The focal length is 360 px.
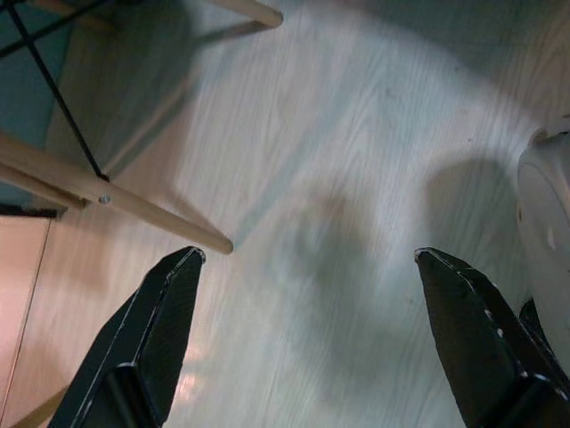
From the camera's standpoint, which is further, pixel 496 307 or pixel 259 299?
pixel 259 299

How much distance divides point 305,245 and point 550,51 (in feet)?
1.193

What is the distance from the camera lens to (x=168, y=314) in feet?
0.263

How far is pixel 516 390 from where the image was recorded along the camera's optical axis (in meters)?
0.066

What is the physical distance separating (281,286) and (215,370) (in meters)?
0.174

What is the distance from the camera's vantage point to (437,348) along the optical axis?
3.86 inches

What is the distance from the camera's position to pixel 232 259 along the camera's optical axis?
0.555m

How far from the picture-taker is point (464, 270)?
0.289ft

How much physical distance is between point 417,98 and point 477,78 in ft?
0.229

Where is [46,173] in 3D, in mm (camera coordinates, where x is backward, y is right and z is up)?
(-347, -231, 38)

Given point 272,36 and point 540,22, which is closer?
point 540,22

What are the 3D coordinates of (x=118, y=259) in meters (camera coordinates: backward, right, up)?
(-0.667, -0.311, -0.087)

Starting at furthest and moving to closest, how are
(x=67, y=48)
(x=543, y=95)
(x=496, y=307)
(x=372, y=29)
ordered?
(x=67, y=48)
(x=372, y=29)
(x=543, y=95)
(x=496, y=307)

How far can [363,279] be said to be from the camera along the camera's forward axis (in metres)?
0.467

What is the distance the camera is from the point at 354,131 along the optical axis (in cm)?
48.8

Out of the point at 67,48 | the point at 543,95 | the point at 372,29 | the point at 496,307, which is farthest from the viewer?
the point at 67,48

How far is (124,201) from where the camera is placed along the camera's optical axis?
406 millimetres

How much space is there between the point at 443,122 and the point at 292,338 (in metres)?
0.343

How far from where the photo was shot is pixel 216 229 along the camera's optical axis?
569mm

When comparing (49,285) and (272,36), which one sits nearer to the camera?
(272,36)

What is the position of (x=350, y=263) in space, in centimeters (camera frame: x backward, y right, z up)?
(-47.7, 8.2, -6.6)

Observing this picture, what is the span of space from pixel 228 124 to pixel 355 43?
224mm

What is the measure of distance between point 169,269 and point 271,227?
0.443 metres
